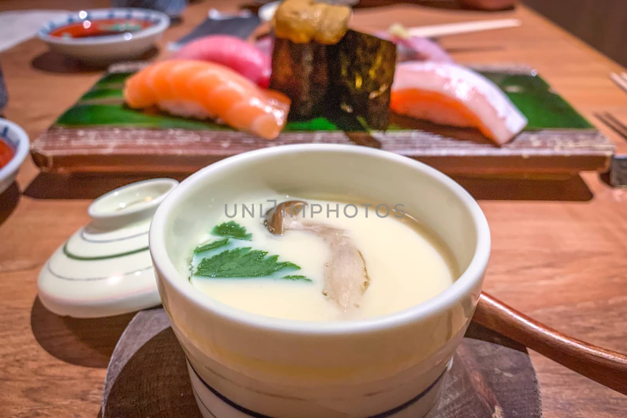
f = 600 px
estimated depth of the chopstick at [463, 28] = 41.1 centimetres.
estimated depth of the bowl lid at [106, 256] = 17.8 centimetres.
estimated depth of the sliced mushroom at [340, 262] = 15.0 centimetres.
estimated depth of the small white bowl at [106, 42] = 34.9 centimetres.
estimated depth of the spot at pixel [100, 46] = 35.0 centimetres.
estimated depth of the yellowtail nigiri at [455, 99] = 26.4 centimetres.
camera-to-spot at pixel [144, 345] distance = 16.1 centimetres.
camera depth of the spot at pixel [608, 300] = 19.0 centimetres.
